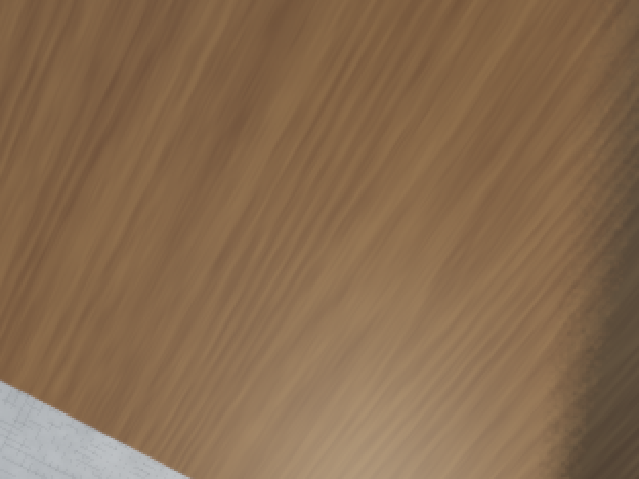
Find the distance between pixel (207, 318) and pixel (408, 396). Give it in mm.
The distance is about 67 mm.

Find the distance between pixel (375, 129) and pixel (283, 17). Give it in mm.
The distance is about 38 mm.

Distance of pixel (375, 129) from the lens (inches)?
Roughly 7.7 in.

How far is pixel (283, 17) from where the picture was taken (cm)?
That's 18.9 cm.

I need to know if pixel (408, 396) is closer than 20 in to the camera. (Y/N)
Y

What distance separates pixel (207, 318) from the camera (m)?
That's 0.221 m.

